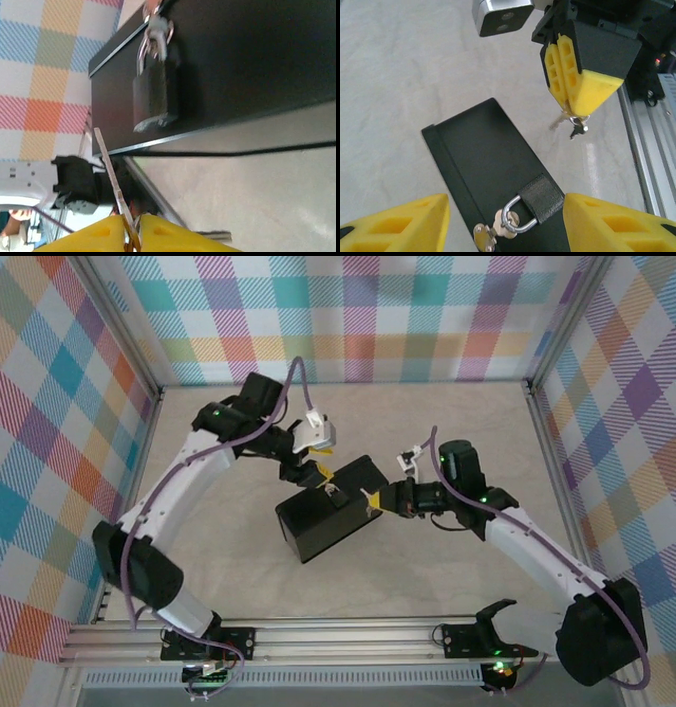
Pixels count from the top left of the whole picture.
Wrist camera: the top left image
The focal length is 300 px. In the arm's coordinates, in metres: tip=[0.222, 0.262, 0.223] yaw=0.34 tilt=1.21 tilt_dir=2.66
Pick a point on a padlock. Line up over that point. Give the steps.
Padlock: pixel (154, 93)
Going straight down, the gripper lands at: (227, 226)
Error right in the image: about -0.023 m
Error up in the image: about 0.060 m
Image right, in the arm's axes = (cos(yaw), sin(yaw)) = (cos(0.34), sin(0.34)) = (0.943, 0.333)
Image up, in the arm's axes = (-sin(yaw), cos(yaw)) = (-0.333, 0.943)
Move = error right * image right + error up * image up = -0.023 * (0.943, 0.333) + 0.060 * (-0.333, 0.943) = (-0.042, 0.049) m
Target = tip + move = (0.222, 0.262) + (-0.042, 0.049) = (0.180, 0.311) m
Distance to move = sqrt((-0.042)^2 + 0.049^2) = 0.065 m
Lined up before the move (within 0.02 m)? 0.065 >= 0.02, so no
